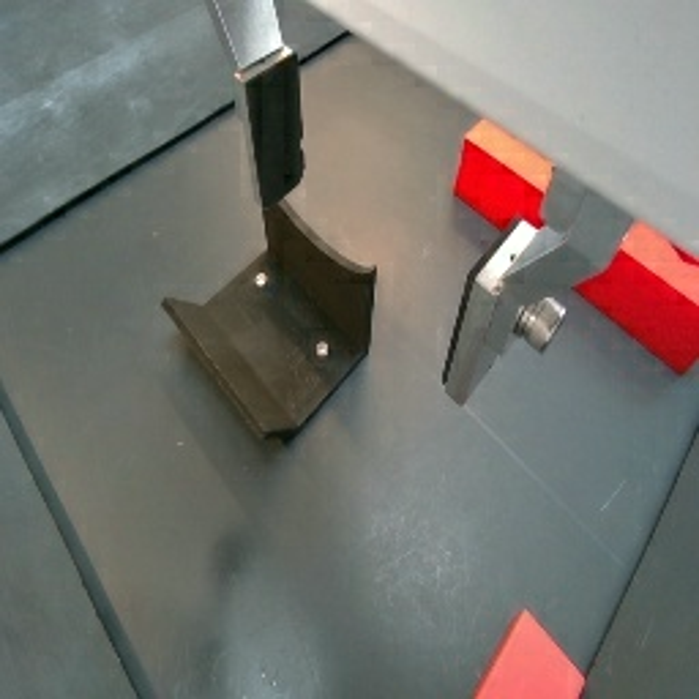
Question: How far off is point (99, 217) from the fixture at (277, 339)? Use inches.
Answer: 8.4 in.

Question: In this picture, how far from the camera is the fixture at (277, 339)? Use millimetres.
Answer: 340 mm.

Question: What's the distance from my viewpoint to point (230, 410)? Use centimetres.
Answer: 32.0 cm.

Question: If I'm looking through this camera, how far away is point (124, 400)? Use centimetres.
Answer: 32.4 cm.

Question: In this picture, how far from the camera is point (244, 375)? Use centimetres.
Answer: 31.1 cm.

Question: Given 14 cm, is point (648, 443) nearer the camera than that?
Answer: No.

